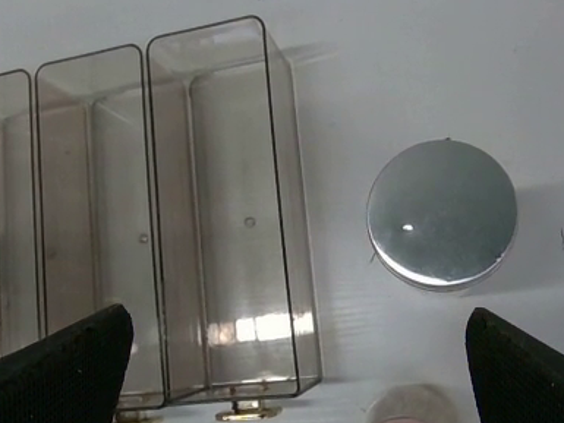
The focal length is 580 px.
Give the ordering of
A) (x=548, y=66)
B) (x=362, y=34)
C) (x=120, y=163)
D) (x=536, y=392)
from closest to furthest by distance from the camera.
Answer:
(x=536, y=392) < (x=548, y=66) < (x=362, y=34) < (x=120, y=163)

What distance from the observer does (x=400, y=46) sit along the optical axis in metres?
0.39

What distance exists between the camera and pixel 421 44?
0.39 m

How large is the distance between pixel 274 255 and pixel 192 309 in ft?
0.23

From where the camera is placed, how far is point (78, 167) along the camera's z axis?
17.38 inches

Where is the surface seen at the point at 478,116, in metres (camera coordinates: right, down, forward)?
(0.126, -0.061, 0.366)

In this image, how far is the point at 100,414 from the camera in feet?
0.42

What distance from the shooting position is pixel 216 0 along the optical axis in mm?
433

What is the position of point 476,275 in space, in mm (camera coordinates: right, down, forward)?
(73, 24, 209)

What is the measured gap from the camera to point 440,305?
352 mm

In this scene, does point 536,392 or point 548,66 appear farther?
point 548,66

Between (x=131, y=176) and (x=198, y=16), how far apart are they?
0.13m

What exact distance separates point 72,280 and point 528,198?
0.32 metres

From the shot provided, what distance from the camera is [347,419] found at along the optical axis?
1.168 ft

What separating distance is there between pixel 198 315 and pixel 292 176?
115 millimetres

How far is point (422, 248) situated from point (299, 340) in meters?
0.18

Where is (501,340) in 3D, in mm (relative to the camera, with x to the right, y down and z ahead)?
(45, 27, 114)

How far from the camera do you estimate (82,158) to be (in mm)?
442

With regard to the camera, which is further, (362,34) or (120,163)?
(120,163)

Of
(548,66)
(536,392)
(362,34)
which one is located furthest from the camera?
(362,34)

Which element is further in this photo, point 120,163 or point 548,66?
point 120,163

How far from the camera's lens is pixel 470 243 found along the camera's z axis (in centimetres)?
21.1

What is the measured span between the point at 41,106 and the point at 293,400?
288 millimetres
